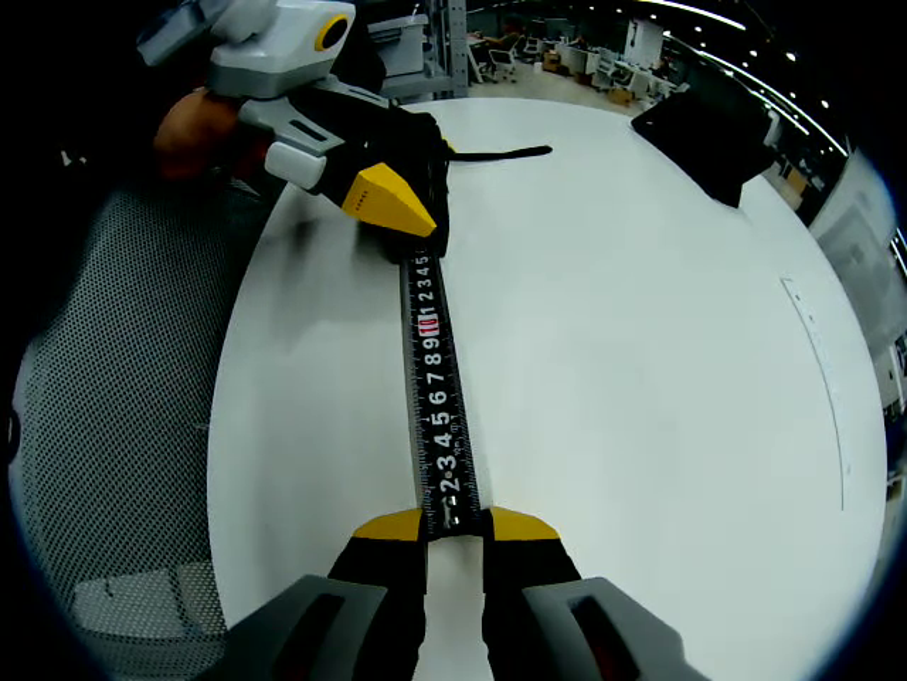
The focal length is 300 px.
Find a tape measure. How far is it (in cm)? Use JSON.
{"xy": [451, 511], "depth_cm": 10.6}
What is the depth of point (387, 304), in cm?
17.3
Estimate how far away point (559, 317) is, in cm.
16.7
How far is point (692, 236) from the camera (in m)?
0.20
